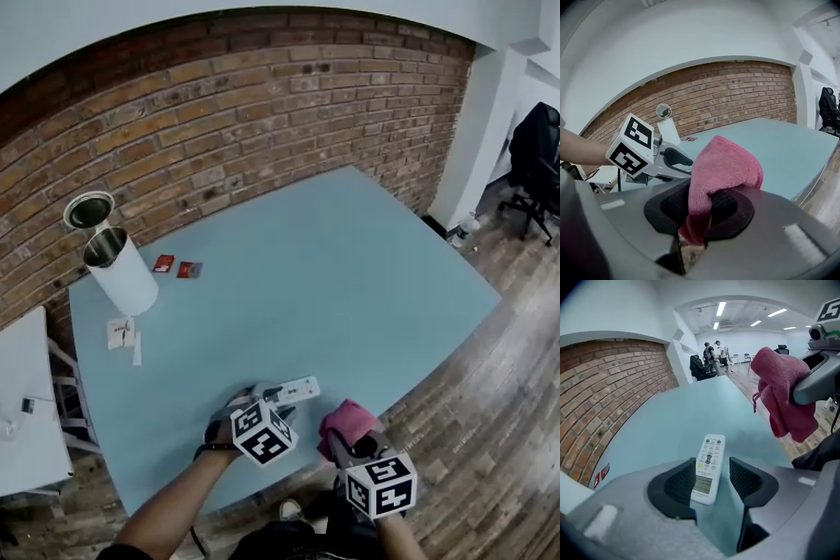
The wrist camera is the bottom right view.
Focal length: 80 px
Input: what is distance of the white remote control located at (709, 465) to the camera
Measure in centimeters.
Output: Roughly 13.3 cm.
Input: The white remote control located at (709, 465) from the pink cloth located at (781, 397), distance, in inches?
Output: Roughly 5.8 in.
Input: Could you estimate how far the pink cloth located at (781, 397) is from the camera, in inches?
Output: Roughly 2.5 in.
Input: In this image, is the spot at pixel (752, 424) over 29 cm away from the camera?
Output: Nope.
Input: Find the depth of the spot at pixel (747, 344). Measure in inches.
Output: Roughly 131.1 in.
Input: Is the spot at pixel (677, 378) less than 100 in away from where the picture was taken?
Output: Yep.
